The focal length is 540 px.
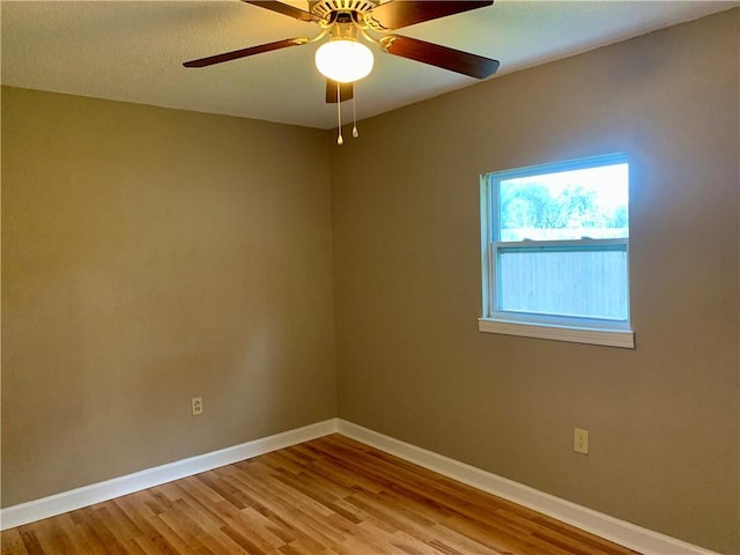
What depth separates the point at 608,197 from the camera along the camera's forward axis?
2670 millimetres

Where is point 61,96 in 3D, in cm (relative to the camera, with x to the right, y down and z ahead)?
(-175, -103, 307)

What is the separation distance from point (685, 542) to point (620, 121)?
1924 millimetres

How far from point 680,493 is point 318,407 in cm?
256

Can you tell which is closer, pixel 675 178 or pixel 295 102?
pixel 675 178

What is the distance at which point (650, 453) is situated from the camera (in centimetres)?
251

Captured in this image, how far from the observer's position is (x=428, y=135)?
345 cm

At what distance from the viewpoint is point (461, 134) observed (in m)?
3.25

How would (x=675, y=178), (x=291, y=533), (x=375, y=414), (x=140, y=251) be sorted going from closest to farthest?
(x=675, y=178)
(x=291, y=533)
(x=140, y=251)
(x=375, y=414)

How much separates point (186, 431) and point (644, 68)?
3344mm

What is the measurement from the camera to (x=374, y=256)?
154 inches

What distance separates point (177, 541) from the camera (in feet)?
9.04

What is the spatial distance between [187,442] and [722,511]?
118 inches

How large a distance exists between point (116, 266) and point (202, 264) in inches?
21.5

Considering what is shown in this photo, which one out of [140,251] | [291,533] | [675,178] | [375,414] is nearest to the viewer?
[675,178]

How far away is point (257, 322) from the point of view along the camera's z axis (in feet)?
12.8

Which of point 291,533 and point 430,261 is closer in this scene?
point 291,533

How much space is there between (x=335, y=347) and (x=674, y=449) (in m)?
2.52

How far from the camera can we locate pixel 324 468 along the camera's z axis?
360 cm

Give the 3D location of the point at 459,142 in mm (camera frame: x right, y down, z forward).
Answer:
(541, -813, 3266)

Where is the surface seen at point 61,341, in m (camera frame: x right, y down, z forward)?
(-1.76, 0.37, 3.09)

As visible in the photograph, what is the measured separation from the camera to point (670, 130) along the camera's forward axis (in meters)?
2.38

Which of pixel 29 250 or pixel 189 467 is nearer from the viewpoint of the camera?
pixel 29 250
